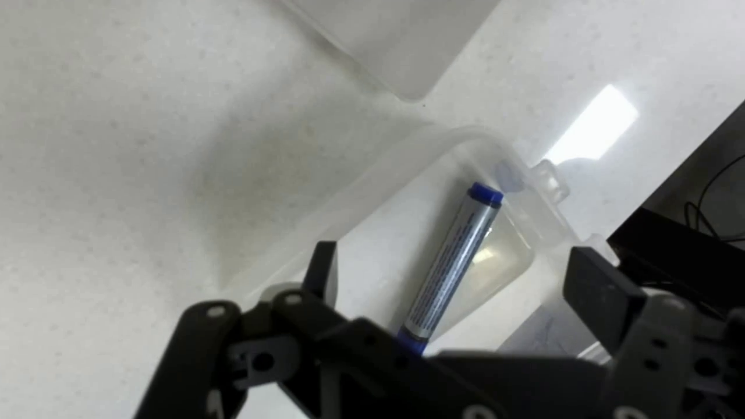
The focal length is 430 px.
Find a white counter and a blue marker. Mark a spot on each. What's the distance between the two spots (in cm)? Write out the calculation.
White counter: at (87, 174), depth ≈ 21.8 cm
Blue marker: at (451, 267), depth ≈ 23.0 cm
Offset in the image plane ≈ 19.4 cm
Depth offset = 23.0 − 21.8 = 1.2 cm
Total distance = √(offset in the image plane² + depth offset²) = √(19.4² + 1.2²) = 19.4 cm
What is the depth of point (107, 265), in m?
0.234
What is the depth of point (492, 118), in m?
0.224
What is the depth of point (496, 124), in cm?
22.5
